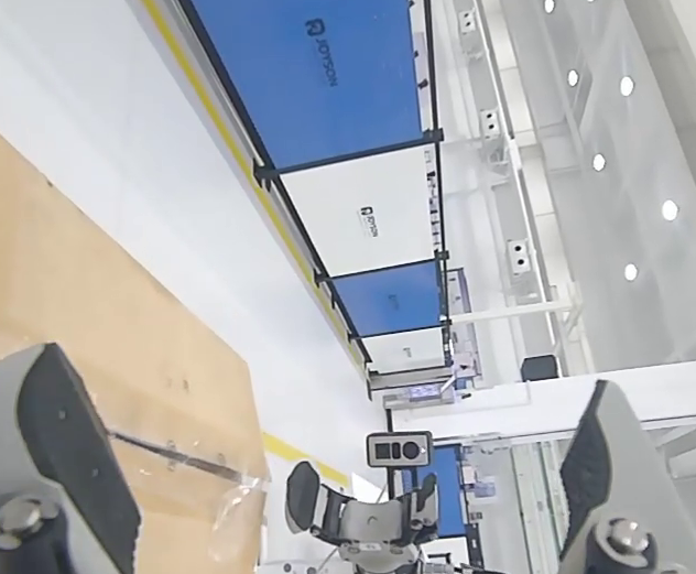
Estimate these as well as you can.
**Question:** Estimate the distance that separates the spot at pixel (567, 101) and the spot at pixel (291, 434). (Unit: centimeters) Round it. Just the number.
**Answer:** 610

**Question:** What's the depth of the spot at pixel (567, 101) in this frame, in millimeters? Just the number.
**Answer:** 7264

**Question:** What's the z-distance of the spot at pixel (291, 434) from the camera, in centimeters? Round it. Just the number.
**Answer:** 332

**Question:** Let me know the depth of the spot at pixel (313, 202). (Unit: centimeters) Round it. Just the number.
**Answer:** 371

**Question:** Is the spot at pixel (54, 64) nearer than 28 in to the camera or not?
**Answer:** no

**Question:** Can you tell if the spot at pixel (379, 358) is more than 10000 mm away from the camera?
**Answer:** no

